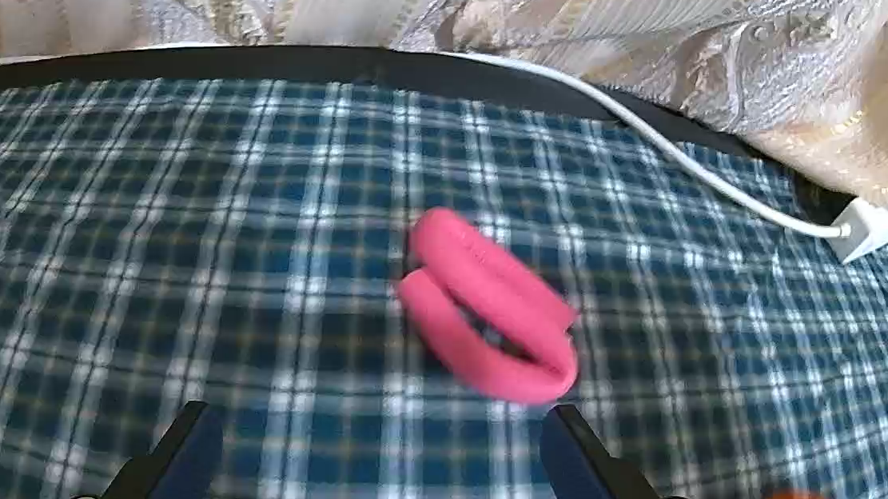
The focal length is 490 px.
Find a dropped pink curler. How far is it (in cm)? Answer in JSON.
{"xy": [467, 269], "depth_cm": 17.2}
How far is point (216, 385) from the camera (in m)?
0.159
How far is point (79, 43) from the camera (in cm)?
26.8
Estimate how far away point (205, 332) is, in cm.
17.0
